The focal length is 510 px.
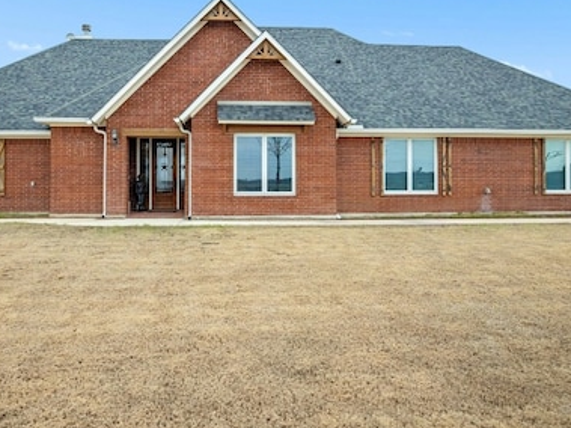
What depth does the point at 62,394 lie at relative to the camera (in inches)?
156

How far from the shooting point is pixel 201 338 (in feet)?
17.6

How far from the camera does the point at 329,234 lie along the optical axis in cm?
1348

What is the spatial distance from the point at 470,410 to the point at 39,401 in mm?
3201

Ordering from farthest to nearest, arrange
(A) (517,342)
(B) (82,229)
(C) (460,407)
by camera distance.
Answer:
(B) (82,229)
(A) (517,342)
(C) (460,407)

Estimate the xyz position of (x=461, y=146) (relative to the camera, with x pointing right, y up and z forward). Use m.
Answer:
(6.22, 2.42, 18.65)

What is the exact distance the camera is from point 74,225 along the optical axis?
14.8 metres

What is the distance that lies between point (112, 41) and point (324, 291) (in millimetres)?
19645

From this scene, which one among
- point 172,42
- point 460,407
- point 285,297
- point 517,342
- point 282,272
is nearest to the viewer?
point 460,407

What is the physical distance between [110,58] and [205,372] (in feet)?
66.4

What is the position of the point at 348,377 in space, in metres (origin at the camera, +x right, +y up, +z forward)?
(0.52, -1.36, 4.45)

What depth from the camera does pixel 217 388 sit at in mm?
4153

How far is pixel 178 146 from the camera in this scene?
1848 centimetres

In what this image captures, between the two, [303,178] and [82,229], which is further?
[303,178]

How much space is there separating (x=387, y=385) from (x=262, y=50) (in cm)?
1367

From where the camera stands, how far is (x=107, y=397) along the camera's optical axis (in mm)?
3939

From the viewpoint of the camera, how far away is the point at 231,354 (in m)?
4.92

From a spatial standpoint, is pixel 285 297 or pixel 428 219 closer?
pixel 285 297

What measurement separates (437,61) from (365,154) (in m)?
7.94

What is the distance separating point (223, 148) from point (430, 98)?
8694mm

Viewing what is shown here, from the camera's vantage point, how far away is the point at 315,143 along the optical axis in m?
16.5

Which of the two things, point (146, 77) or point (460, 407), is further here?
point (146, 77)

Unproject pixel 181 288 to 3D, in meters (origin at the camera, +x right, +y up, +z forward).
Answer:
(-1.54, -1.09, 7.54)
